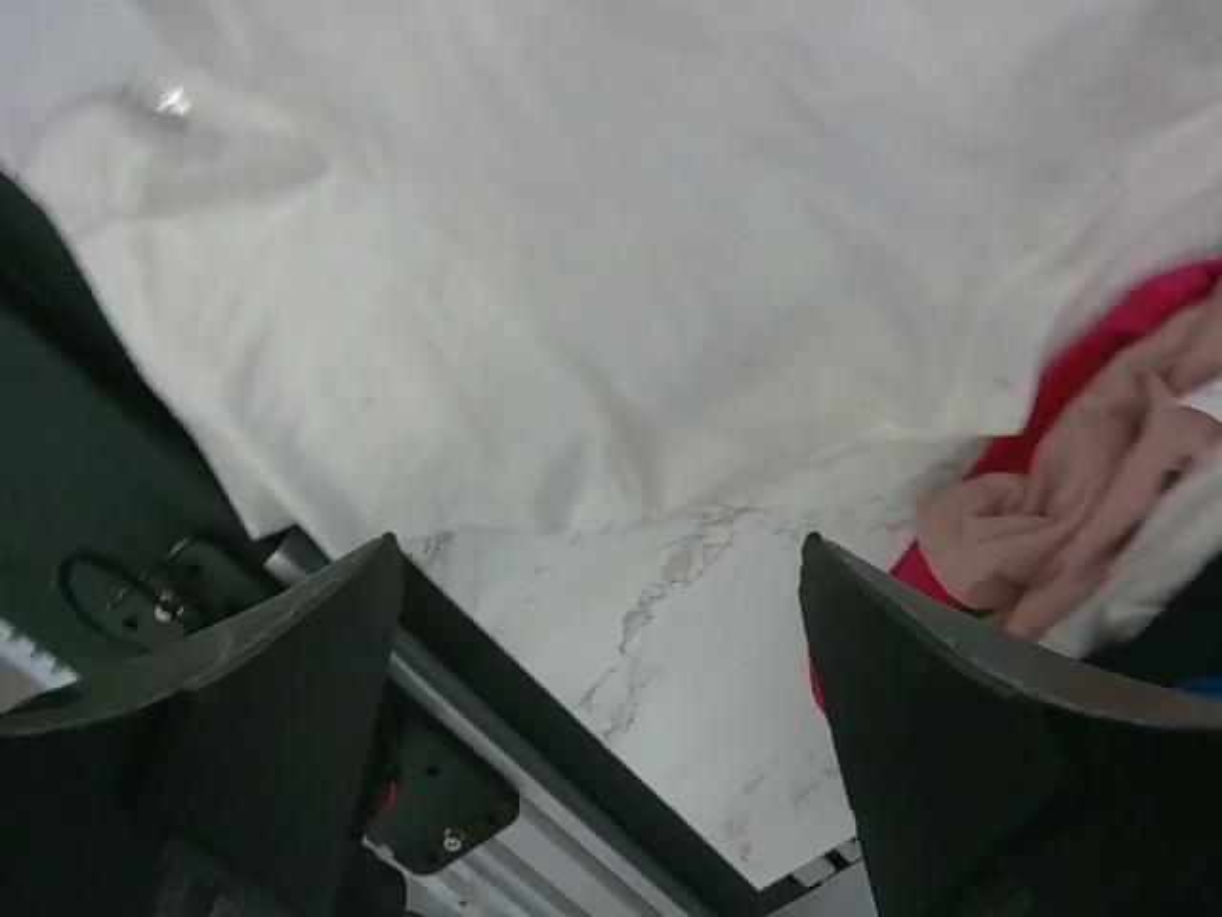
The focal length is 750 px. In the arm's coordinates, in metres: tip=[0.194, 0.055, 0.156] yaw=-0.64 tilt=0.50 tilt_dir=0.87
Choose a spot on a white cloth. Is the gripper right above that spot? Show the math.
White cloth: pixel (478, 262)
Where the gripper would land: (587, 376)
Offset right in the image: about -0.039 m
Offset up in the image: about 0.044 m
Image right, in the arm's axes = (cos(yaw), sin(yaw)) = (cos(-0.64), sin(-0.64)) = (0.802, -0.597)
Image up, in the arm's axes = (-sin(yaw), cos(yaw)) = (0.597, 0.802)
Move = offset right * image right + offset up * image up = -0.039 * (0.802, -0.597) + 0.044 * (0.597, 0.802) = (-0.005, 0.059) m
Target = tip + move = (0.194, 0.055) + (-0.005, 0.059) = (0.189, 0.114) m
Length of the move = sqrt((-0.005)^2 + 0.059^2) = 0.059 m
Lined up (within 0.02 m)? 0.059 >= 0.02, so no
